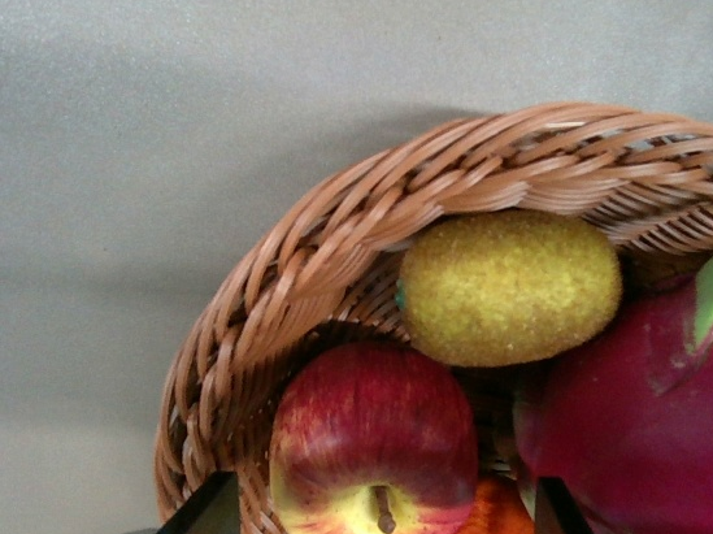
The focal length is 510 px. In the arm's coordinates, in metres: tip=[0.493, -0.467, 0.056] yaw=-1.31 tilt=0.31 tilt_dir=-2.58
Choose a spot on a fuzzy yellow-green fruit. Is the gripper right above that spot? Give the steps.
Fuzzy yellow-green fruit: at (508, 286)
Going straight down, the gripper lands at: (388, 505)
Offset right in the image ≈ 0.034 m
Offset up in the image ≈ 0.076 m
Image right, in the arm's axes = (cos(yaw), sin(yaw)) = (cos(-1.31), sin(-1.31)) = (0.258, -0.966)
Image up, in the arm's axes = (-sin(yaw), cos(yaw)) = (0.966, 0.258)
Move = offset right * image right + offset up * image up = 0.034 * (0.258, -0.966) + 0.076 * (0.966, 0.258) = (0.082, -0.013) m
Goal = tip + move = (0.493, -0.467) + (0.082, -0.013) = (0.575, -0.480) m
Length of the move = sqrt(0.082^2 + (-0.013)^2) = 0.083 m
Lined up (within 0.02 m)? 0.083 >= 0.02, so no
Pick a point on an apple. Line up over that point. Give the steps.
Apple: at (374, 452)
Going straight down, the gripper lands at: (388, 505)
Offset right in the image ≈ -0.004 m
Offset up in the image ≈ 0.029 m
Image right, in the arm's axes = (cos(yaw), sin(yaw)) = (cos(-1.31), sin(-1.31)) = (0.258, -0.966)
Image up, in the arm's axes = (-sin(yaw), cos(yaw)) = (0.966, 0.258)
Move = offset right * image right + offset up * image up = -0.004 * (0.258, -0.966) + 0.029 * (0.966, 0.258) = (0.027, 0.011) m
Goal = tip + move = (0.493, -0.467) + (0.027, 0.011) = (0.520, -0.456) m
Length of the move = sqrt(0.027^2 + 0.011^2) = 0.029 m
Lined up to begin with (within 0.02 m)? 0.029 >= 0.02, so no
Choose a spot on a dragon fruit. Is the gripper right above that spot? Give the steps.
Dragon fruit: at (687, 433)
Going straight down, the gripper lands at: (388, 505)
Offset right in the image ≈ 0.075 m
Offset up in the image ≈ 0.043 m
Image right, in the arm's axes = (cos(yaw), sin(yaw)) = (cos(-1.31), sin(-1.31)) = (0.258, -0.966)
Image up, in the arm's axes = (-sin(yaw), cos(yaw)) = (0.966, 0.258)
Move = offset right * image right + offset up * image up = 0.075 * (0.258, -0.966) + 0.043 * (0.966, 0.258) = (0.061, -0.061) m
Goal = tip + move = (0.493, -0.467) + (0.061, -0.061) = (0.554, -0.528) m
Length of the move = sqrt(0.061^2 + (-0.061)^2) = 0.086 m
Lined up (within 0.02 m)? 0.086 >= 0.02, so no
